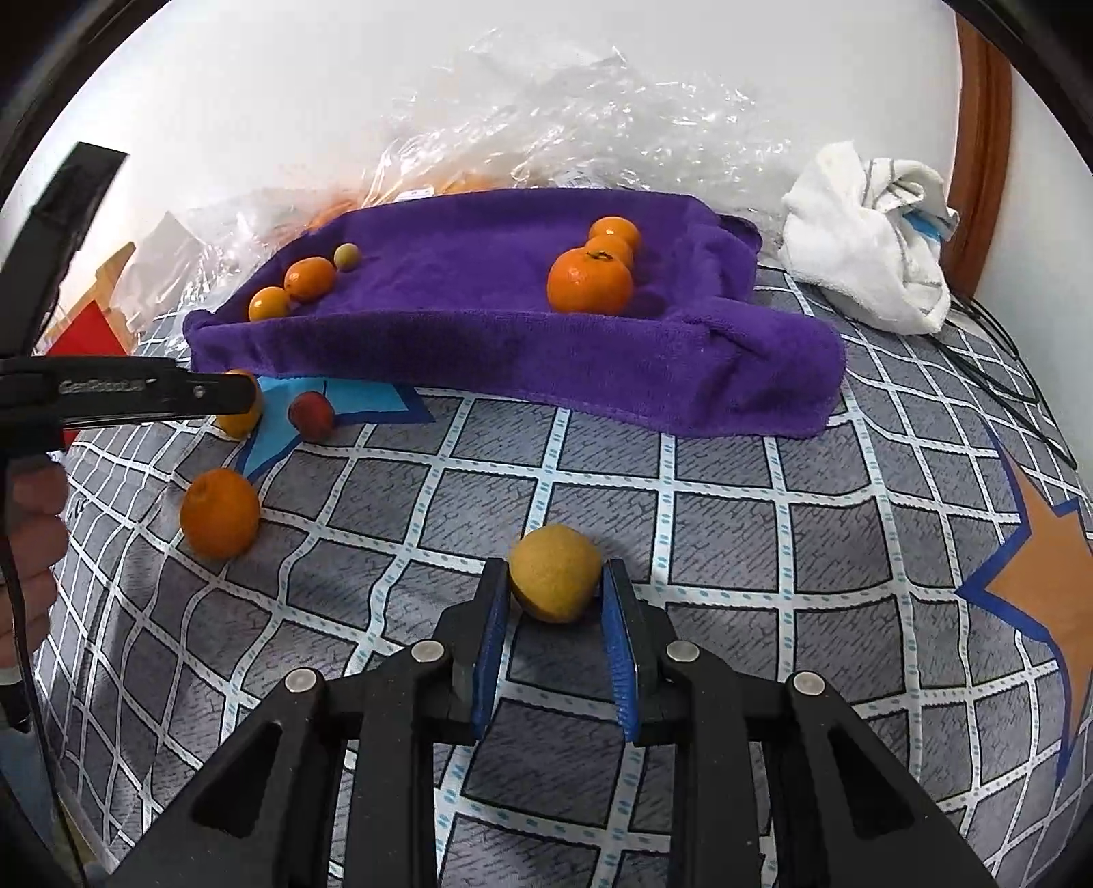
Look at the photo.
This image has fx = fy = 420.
Which way does the yellow fruit located at (555, 565) need to move relative to the camera to reach the white cloth located at (855, 220), farther or closer?
farther
In this wrist-camera shot, is the yellow fruit located at (555, 565) to the right or the left of the white cloth located at (855, 220)?
left
In the camera's frame, what displacement brings the orange located at (218, 516) to where the yellow fruit located at (555, 565) is? Give left/right, up/down and forward/back. [mm]
133 millimeters to the right, 7 millimeters down, 15 millimeters back
In this photo, which way must the yellow fruit located at (555, 565) travel vertically to reach the white cloth located at (855, 220): up or down?
up
